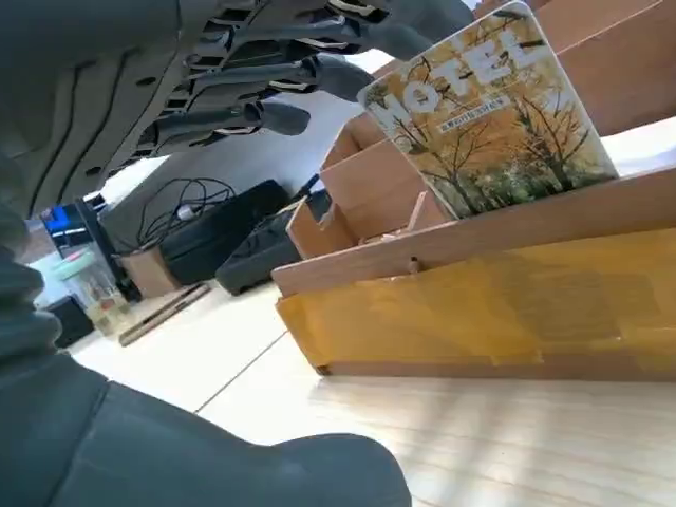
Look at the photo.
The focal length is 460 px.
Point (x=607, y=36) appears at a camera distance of 164 mm.
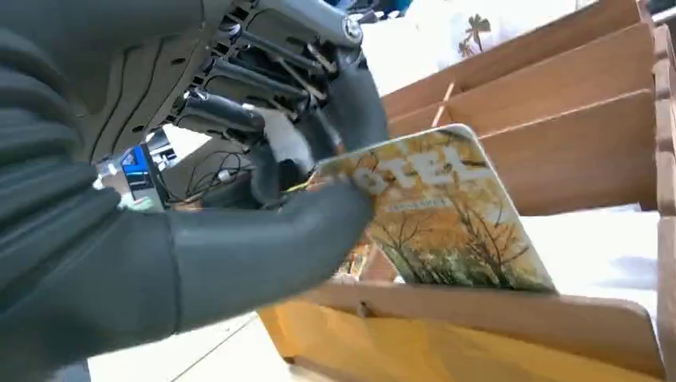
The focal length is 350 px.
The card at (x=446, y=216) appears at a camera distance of 91 mm.
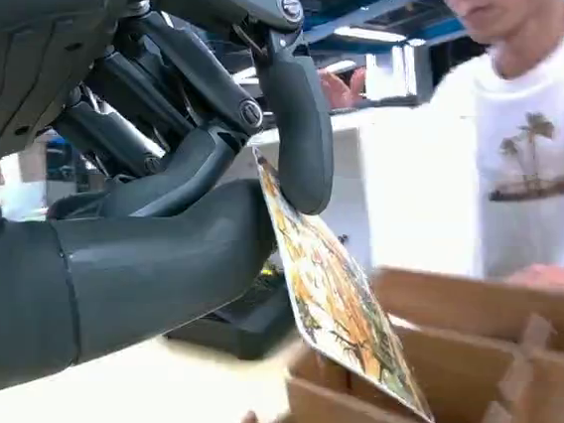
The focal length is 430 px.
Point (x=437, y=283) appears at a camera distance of 228 mm.
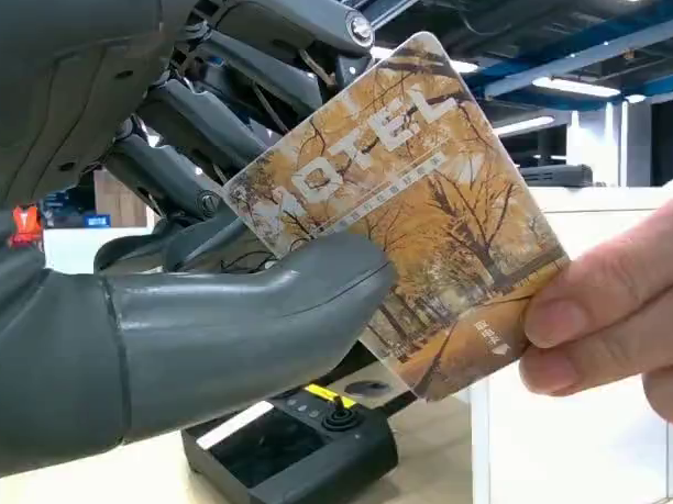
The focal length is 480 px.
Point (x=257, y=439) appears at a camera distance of 387 mm.
